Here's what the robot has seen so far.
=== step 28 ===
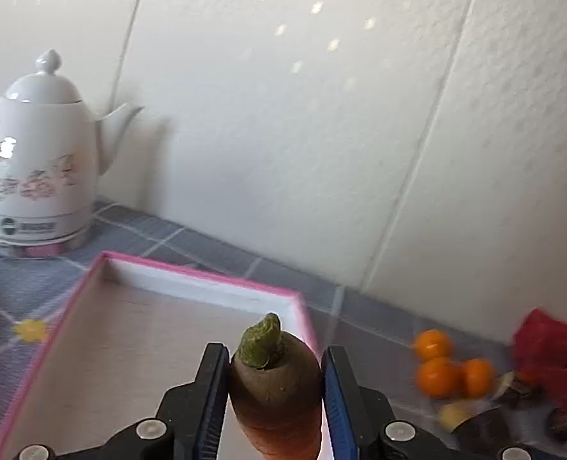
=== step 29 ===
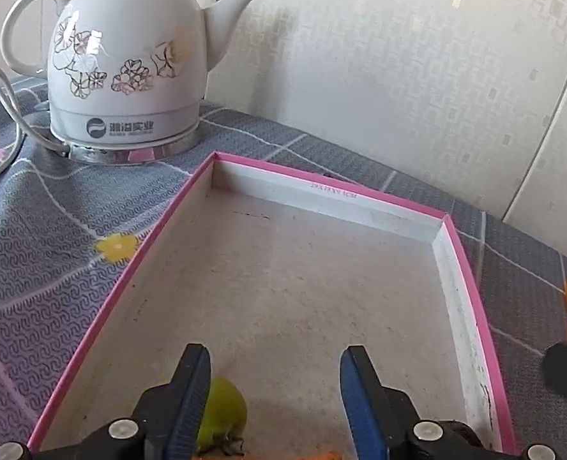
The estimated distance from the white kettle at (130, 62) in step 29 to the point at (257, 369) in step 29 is 23.8 centimeters.
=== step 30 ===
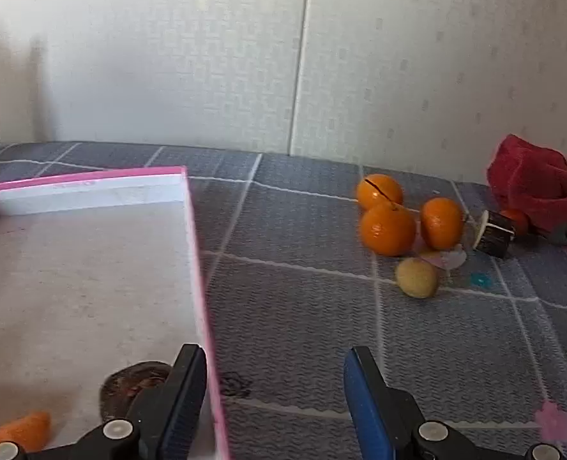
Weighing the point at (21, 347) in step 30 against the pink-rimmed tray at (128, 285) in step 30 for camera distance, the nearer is the point at (21, 347) in step 30.
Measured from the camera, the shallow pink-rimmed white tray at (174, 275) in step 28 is 34.8 centimeters away.
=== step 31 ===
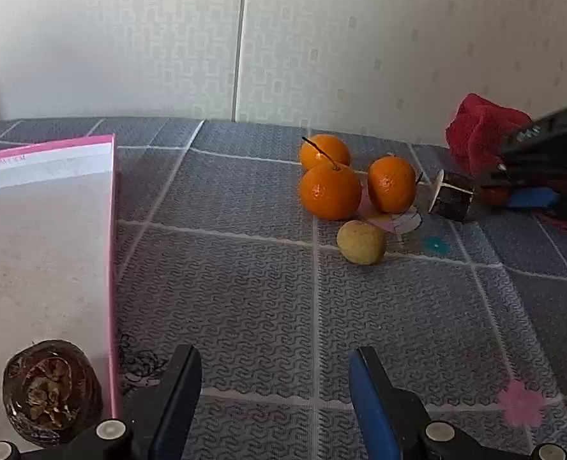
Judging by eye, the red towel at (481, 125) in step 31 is 29.5 centimeters from the camera.
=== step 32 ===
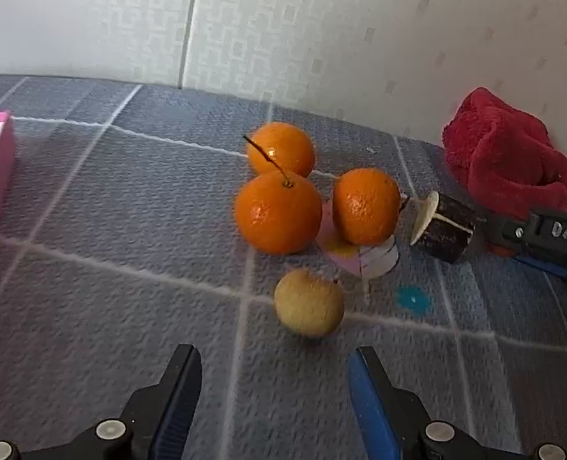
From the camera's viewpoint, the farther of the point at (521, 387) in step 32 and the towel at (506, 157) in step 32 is the towel at (506, 157) in step 32.
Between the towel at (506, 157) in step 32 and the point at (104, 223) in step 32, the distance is 24.2 centimeters.
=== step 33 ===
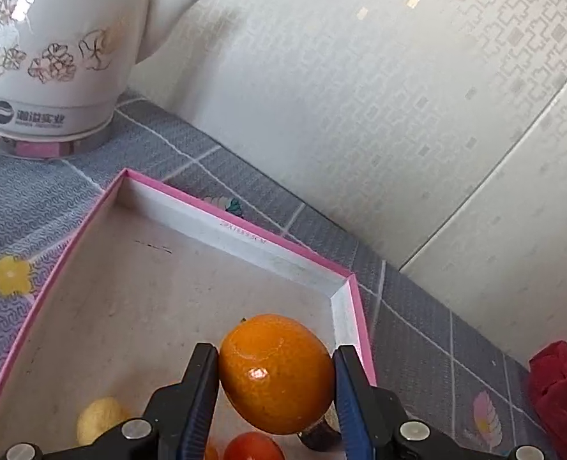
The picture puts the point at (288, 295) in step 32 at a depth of 15.1 centimeters.
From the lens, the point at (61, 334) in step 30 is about 18.5 centimeters away.
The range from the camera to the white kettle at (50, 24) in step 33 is 19.4 centimeters.
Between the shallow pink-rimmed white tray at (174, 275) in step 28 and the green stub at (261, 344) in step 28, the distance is 26.4 centimeters.
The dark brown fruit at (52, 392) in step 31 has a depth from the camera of 11.3 centimeters.
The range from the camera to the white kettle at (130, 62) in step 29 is 26.6 centimeters.
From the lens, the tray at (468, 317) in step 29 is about 21.2 centimeters away.
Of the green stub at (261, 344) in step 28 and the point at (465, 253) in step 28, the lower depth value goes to the green stub at (261, 344) in step 28.
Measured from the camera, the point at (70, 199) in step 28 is 34.5 centimeters away.
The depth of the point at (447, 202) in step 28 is 44.2 centimeters.
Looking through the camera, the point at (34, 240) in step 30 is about 24.9 centimeters away.
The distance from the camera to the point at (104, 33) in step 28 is 45.2 centimeters.
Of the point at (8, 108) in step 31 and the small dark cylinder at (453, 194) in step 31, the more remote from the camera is the point at (8, 108) in step 31.
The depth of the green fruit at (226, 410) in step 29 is 13.5 centimeters.
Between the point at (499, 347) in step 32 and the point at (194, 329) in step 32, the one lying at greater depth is the point at (499, 347) in step 32.
